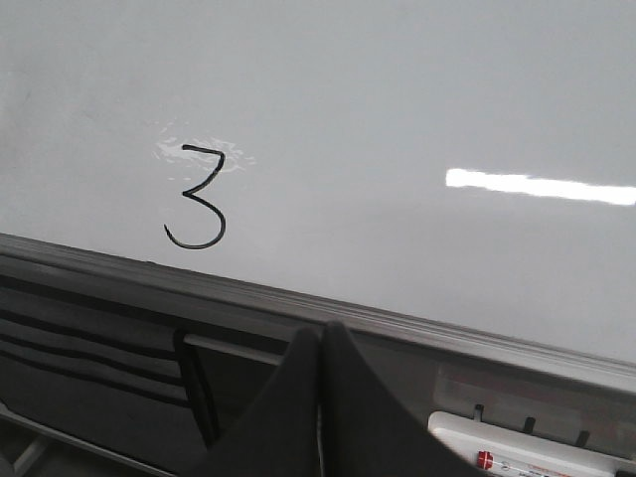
Question: which one is more distant the point at (342, 156) or the point at (50, 93)
Answer: point at (50, 93)

Question: Estimate depth: the point at (286, 297). Report lengths in millimeters. Number only.
Answer: 360

Question: Where along the depth axis is the point at (316, 94), counting from the camera in millimeters? Number only.
Answer: 344

Question: Can you tell how far the point at (463, 162) is from the camera in millimeters? Number only.
Answer: 315

